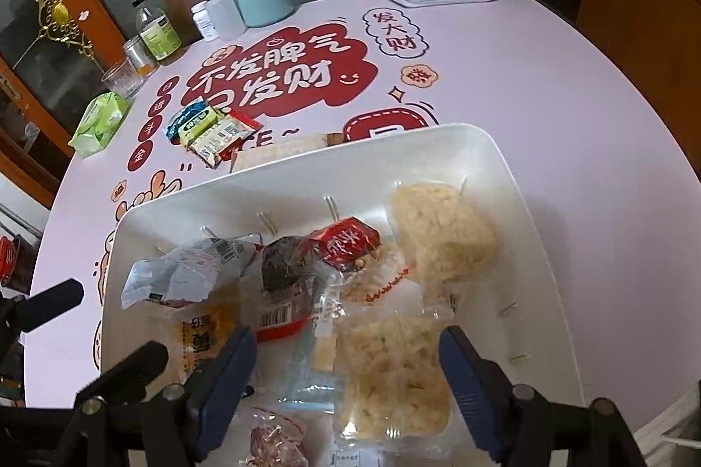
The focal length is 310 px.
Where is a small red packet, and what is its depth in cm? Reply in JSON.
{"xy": [346, 244], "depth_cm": 20.2}
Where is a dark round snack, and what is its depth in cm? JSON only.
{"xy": [280, 268], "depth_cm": 23.5}
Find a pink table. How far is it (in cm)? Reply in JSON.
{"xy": [548, 102], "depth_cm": 30.2}
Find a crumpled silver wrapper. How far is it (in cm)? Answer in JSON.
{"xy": [184, 274], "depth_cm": 18.4}
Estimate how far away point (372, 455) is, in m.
0.146
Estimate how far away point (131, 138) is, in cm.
42.9
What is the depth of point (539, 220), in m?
0.245
